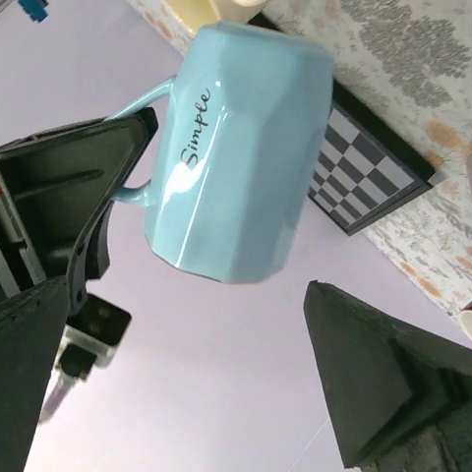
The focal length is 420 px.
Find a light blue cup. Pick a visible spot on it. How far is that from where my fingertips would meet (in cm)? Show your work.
Where the fingertips would meet: pixel (187, 293), depth ~ 14.9 cm
Light blue cup: pixel (221, 196), depth ~ 18.7 cm
Forward = object depth - fingertip depth = 18.7 - 14.9 = 3.8 cm
Right of the fingertips ~ 1.4 cm
Down from the fingertips ~ -3.8 cm
Distance = sqrt(forward**2 + right**2 + down**2) = sqrt(3.8**2 + 1.4**2 + (-3.8)**2) = 5.6 cm
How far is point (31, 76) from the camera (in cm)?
79.7
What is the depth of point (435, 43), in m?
0.294
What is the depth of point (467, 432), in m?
0.065
